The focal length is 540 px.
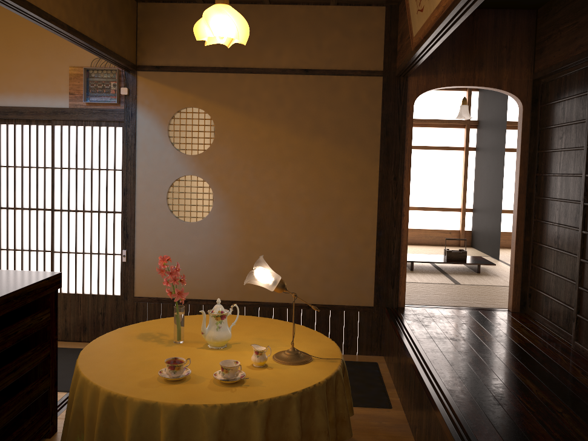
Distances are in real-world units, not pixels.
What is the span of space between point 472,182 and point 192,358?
37.9 ft

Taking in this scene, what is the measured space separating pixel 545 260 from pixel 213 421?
3.31 meters

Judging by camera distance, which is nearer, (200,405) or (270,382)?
(200,405)

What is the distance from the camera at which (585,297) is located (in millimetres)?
3655

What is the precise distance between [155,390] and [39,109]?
135 inches

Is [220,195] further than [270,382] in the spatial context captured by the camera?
Yes

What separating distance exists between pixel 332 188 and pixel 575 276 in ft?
6.51

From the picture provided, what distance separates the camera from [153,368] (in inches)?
97.6

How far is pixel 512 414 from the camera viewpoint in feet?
8.90

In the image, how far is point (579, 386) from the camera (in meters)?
3.10

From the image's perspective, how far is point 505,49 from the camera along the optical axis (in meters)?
4.52

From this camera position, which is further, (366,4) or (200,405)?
(366,4)

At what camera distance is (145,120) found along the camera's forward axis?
4.69 meters

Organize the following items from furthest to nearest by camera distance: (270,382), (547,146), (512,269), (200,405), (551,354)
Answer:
(512,269), (547,146), (551,354), (270,382), (200,405)

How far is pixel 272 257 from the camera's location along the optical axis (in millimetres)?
4758

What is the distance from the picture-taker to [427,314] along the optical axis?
457 centimetres

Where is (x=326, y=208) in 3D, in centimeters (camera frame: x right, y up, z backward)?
(28, 11, -470)

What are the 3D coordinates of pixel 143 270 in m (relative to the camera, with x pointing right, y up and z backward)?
(-1.35, -0.45, -4.82)

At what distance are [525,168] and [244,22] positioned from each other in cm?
273

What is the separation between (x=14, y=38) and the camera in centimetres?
467

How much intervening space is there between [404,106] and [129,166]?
8.09 ft

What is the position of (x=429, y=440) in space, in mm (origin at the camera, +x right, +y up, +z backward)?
(726, -1177, -2923)

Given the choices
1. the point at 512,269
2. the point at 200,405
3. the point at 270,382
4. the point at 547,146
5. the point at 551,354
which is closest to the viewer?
the point at 200,405
